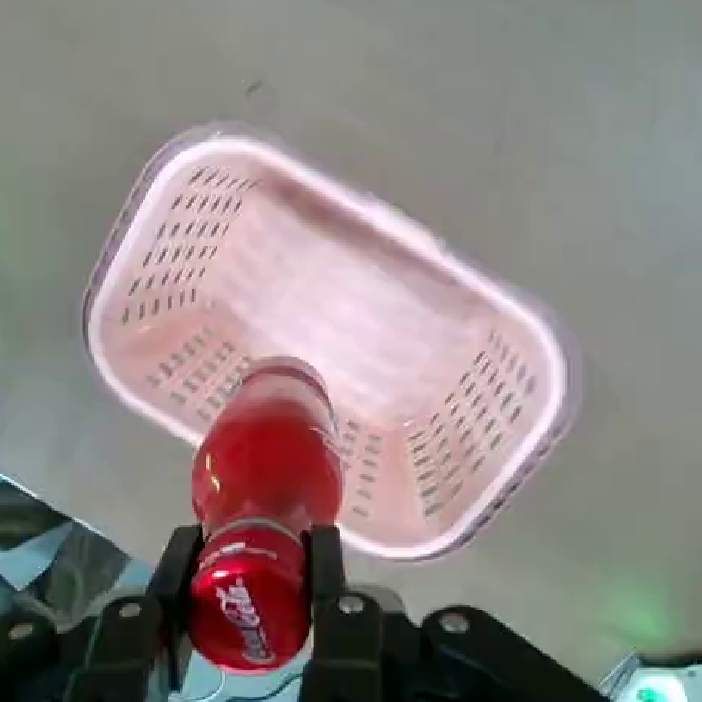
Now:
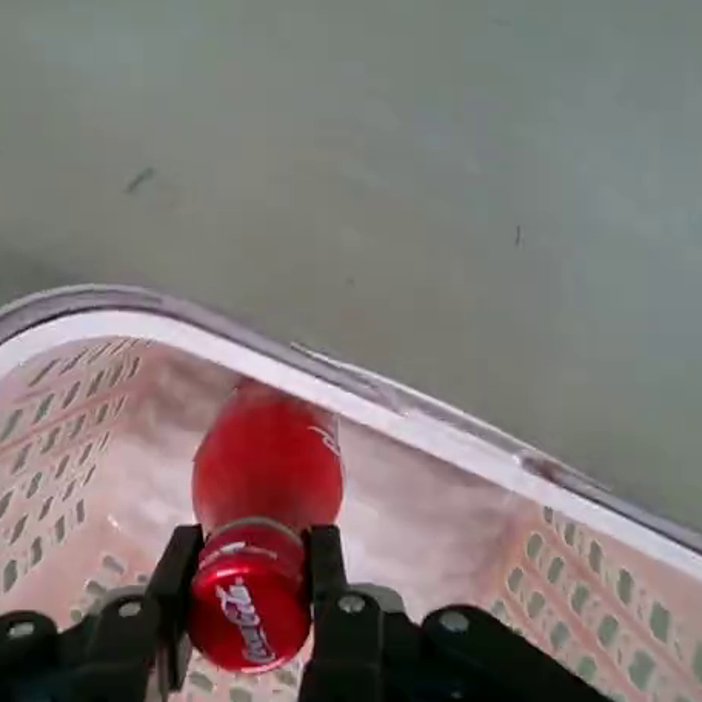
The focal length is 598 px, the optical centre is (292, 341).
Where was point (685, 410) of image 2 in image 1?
[602, 281]
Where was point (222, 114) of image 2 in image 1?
[310, 47]
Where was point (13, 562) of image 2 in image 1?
[158, 299]
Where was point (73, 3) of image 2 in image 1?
out of view
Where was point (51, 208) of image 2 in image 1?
[196, 100]
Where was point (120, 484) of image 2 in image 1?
[218, 286]
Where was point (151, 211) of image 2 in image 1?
[258, 108]
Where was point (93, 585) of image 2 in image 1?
[196, 339]
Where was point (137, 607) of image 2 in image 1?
on the gripper
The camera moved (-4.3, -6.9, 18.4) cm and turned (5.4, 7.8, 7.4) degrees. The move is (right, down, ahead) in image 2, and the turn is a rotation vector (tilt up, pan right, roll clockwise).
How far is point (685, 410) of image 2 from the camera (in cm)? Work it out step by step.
In image 1: (602, 281)
Lens distortion: small
Without the rotation = (602, 281) rotated by (-5.4, -7.8, -7.4) degrees = (497, 307)
Shift in x = 497 - 685 = -188 px
Pixels from centre = 497 - 292 = 205 px
Depth = (focal length × move right - pixels from centre × move ahead) / shift = (598 × (-4.3) - 205 × 18.4) / (-188) = (-2571.4 - 3772) / (-188) = -6343.4 / (-188) = 33.7 cm
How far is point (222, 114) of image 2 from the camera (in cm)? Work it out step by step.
In image 1: (310, 47)
Lens distortion: small
Without the rotation = (310, 47) rotated by (-5.4, -7.8, -7.4) degrees = (196, 117)
Shift in x = 196 - 222 = -26 px
Pixels from centre = 196 - 292 = -96 px
Depth = (focal length × move right - pixels from centre × move ahead) / shift = (598 × (-4.3) - (-96) × 18.4) / (-26) = (-2571.4 - (-1766.4)) / (-26) = -805 / (-26) = 31.0 cm
